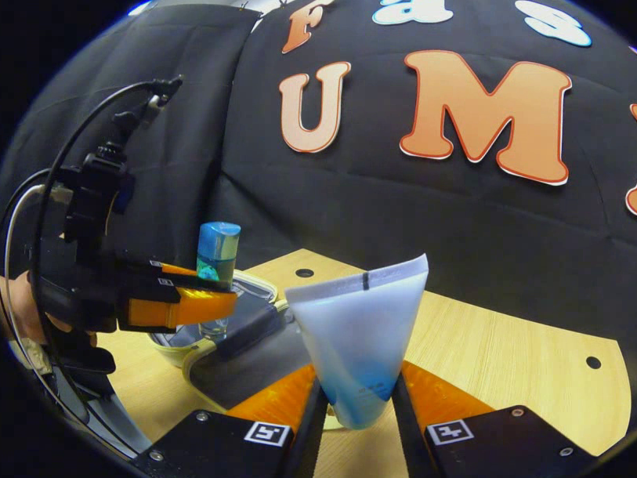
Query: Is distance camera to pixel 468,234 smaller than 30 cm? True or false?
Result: false
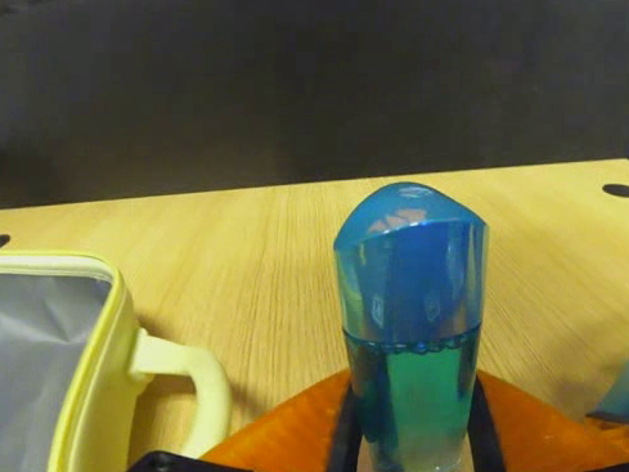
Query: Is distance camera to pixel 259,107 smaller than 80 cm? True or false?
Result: true
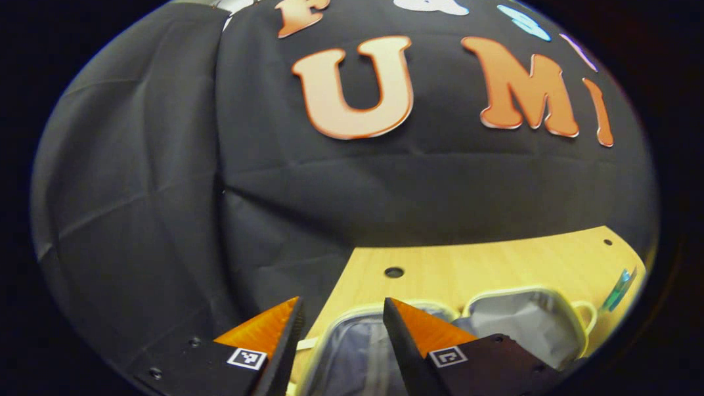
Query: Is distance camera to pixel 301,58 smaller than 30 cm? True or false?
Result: false
